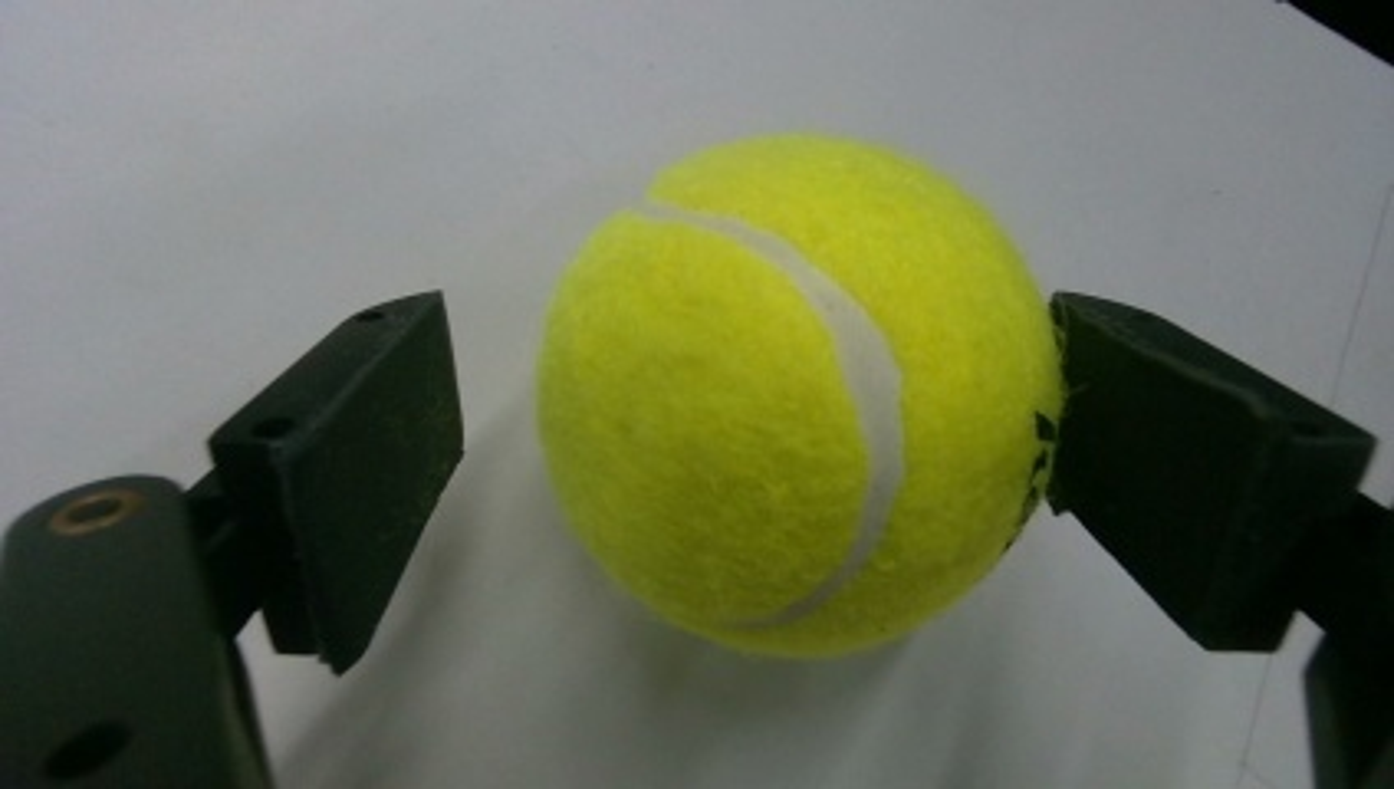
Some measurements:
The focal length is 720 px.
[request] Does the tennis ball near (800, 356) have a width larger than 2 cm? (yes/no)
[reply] Yes.
